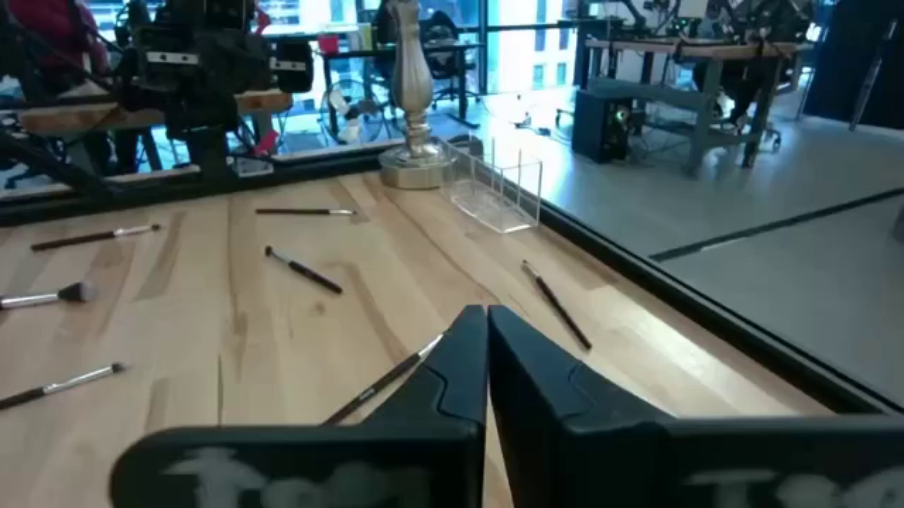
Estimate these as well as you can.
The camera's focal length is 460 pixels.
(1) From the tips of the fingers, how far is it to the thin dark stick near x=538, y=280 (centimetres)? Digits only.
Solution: 33.5
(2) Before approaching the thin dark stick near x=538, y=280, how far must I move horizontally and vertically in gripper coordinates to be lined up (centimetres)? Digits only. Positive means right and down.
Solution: [7.3, 12.4]
